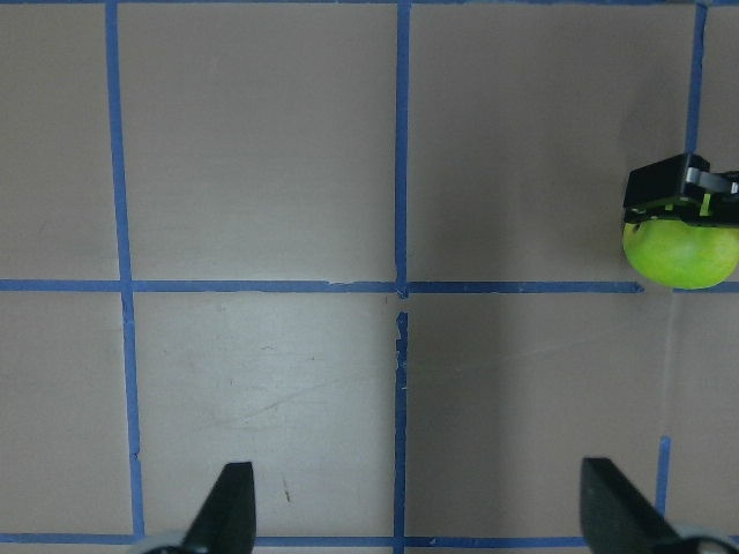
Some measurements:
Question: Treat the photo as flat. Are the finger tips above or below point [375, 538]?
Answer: Above

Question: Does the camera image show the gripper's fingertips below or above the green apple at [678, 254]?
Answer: Below

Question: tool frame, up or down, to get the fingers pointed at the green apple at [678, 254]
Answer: Up

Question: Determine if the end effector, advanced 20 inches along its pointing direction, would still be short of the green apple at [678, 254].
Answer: No

